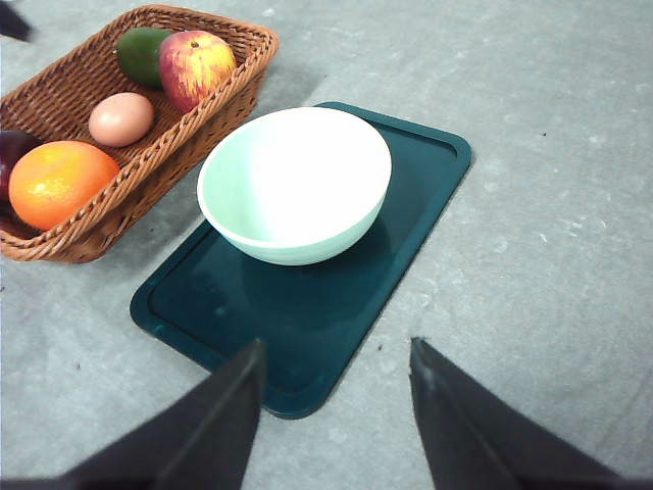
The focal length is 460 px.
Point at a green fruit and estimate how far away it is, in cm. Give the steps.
Pixel: (139, 43)
Opposite edges: (136, 80), (146, 26)
Apparent size = √((146 - 136)² + (80 - 26)²) = 55 px
Physical size ≈ 5.2 cm
Distance = focal length · physical size / apparent size = 460 · 5.2 / 55 = 43.5 cm
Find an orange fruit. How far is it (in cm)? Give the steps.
Pixel: (57, 176)
Opposite edges: (18, 214), (91, 145)
Apparent size = √((91 - 18)² + (214 - 145)²) = 100 px
Physical size ≈ 7.3 cm
Distance = focal length · physical size / apparent size = 460 · 7.3 / 100 = 33.6 cm
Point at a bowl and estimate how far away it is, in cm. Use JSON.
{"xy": [293, 186], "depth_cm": 36.8}
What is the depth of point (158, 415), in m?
0.085
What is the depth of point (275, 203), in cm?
36.4
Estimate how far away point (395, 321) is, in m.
0.311
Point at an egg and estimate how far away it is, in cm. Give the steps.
Pixel: (120, 119)
Opposite edges: (91, 132), (152, 106)
Apparent size = √((152 - 91)² + (132 - 106)²) = 66 px
Physical size ≈ 5.8 cm
Distance = focal length · physical size / apparent size = 460 · 5.8 / 66 = 40.4 cm
